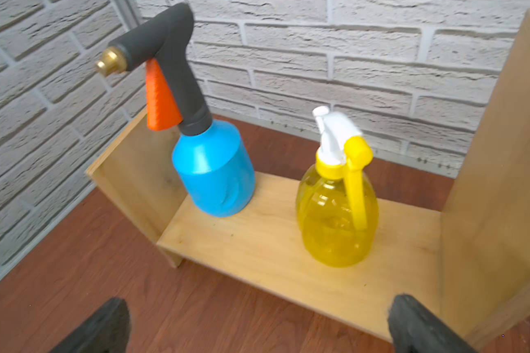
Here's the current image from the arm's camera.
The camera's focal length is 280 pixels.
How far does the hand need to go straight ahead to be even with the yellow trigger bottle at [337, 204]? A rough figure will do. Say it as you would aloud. Fifteen centimetres
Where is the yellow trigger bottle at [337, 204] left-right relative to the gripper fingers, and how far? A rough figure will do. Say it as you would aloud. Right by seven centimetres
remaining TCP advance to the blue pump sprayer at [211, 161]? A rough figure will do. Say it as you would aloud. Twenty-three centimetres
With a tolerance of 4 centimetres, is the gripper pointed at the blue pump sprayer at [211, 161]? No
